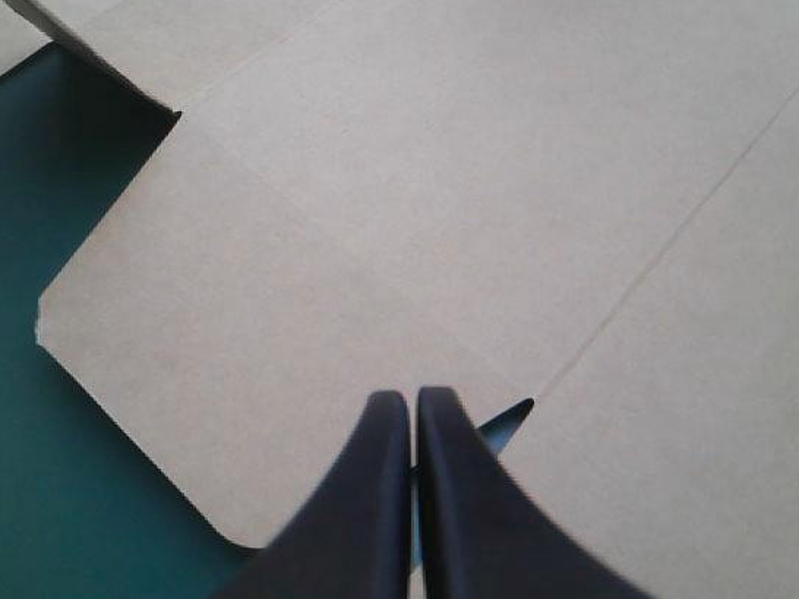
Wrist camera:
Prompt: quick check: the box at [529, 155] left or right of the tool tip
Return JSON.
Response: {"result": "right"}

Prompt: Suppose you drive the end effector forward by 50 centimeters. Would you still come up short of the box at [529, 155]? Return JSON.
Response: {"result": false}

